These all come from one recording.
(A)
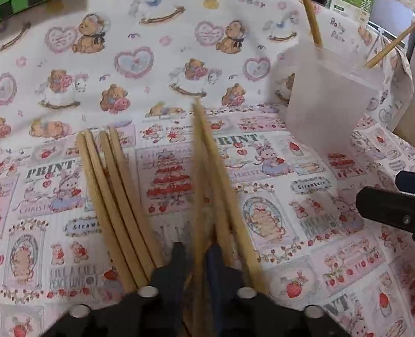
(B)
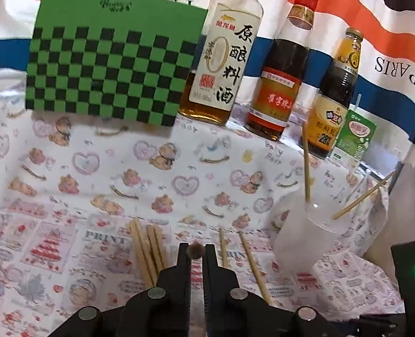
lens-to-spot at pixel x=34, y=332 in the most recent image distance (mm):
104
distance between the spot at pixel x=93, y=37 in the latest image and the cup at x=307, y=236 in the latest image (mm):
336
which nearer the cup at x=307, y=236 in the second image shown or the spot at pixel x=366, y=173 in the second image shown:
cup at x=307, y=236 in the second image shown
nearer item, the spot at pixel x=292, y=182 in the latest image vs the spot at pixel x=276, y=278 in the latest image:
spot at pixel x=276, y=278 in the latest image
